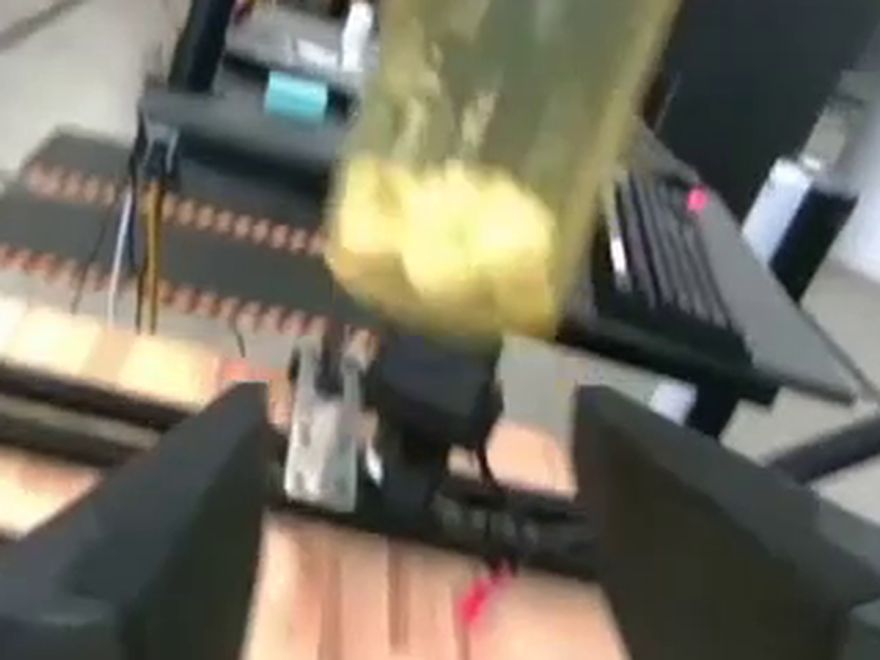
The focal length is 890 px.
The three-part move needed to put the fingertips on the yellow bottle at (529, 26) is 0.2 in to the right, 1.9 in up and 0.7 in back.
